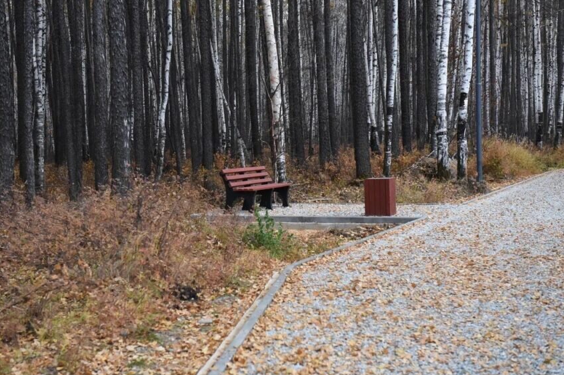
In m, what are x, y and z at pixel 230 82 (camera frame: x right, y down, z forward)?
(-2.16, -4.38, 25.60)

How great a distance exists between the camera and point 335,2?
149 ft

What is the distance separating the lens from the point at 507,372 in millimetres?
4694

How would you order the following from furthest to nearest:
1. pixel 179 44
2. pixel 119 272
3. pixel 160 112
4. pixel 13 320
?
pixel 179 44 > pixel 160 112 > pixel 119 272 > pixel 13 320

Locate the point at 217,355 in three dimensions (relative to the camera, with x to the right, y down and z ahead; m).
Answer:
(-0.53, 1.38, 5.00)

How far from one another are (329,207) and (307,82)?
32.9m

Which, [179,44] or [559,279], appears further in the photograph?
[179,44]

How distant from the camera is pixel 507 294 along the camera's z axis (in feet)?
22.2

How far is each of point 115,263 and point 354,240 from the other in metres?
5.11

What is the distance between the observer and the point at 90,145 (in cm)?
2680

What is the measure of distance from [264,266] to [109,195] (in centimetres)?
243

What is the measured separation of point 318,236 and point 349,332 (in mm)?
5223

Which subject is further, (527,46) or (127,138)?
(527,46)

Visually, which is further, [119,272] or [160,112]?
[160,112]

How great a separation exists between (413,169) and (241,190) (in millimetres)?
7330

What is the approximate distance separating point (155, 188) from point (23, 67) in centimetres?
612

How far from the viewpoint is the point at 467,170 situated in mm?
19864

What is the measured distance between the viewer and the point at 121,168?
11389 millimetres

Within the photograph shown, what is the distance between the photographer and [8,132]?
10.5 m

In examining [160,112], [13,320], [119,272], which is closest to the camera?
[13,320]

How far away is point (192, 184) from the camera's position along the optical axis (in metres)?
16.3

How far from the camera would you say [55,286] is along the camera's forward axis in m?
6.21

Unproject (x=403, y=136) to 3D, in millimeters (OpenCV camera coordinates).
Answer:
(4459, -1867, 22581)
